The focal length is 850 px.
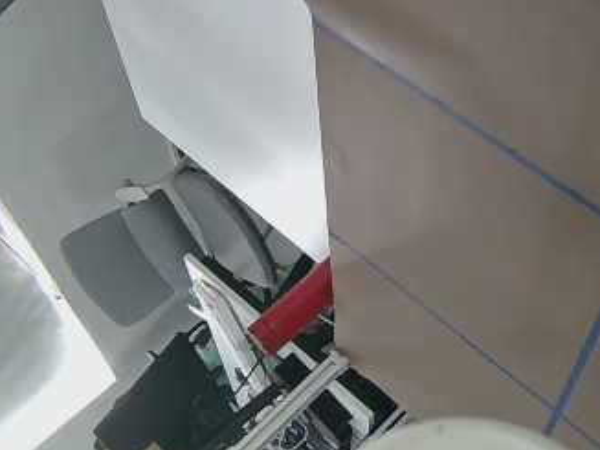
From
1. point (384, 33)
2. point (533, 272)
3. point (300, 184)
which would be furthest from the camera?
point (300, 184)

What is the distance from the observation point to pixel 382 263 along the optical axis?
44.90 inches

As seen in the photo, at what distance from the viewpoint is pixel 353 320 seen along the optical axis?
1.369 meters

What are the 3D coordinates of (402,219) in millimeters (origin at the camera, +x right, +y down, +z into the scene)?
(124, -6, 1014)

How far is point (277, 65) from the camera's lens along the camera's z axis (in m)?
1.231

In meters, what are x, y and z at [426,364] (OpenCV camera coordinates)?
(0.188, 0.208, 1.254)

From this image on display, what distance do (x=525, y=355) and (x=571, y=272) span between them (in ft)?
0.707

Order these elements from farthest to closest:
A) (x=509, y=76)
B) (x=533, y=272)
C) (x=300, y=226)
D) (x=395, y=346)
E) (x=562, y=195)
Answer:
1. (x=300, y=226)
2. (x=395, y=346)
3. (x=533, y=272)
4. (x=562, y=195)
5. (x=509, y=76)

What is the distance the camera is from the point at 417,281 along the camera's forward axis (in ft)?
3.602

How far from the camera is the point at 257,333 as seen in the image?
4.610 feet

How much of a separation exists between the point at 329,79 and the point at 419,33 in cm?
19.5

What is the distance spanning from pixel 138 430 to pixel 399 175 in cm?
148.7

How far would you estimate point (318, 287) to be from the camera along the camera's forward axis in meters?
1.440

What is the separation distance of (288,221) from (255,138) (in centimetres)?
19.4

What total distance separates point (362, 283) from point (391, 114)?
0.416 m

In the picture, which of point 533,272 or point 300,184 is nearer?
point 533,272

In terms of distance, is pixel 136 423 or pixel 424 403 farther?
pixel 136 423

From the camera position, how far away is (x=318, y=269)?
4.794 feet

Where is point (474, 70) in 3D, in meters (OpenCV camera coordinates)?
(0.152, -0.135, 0.729)

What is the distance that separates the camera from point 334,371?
1.508 meters

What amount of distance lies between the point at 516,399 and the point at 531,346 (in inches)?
6.15

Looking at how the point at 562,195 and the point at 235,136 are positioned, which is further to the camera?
the point at 235,136

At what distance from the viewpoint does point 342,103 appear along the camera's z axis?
942mm
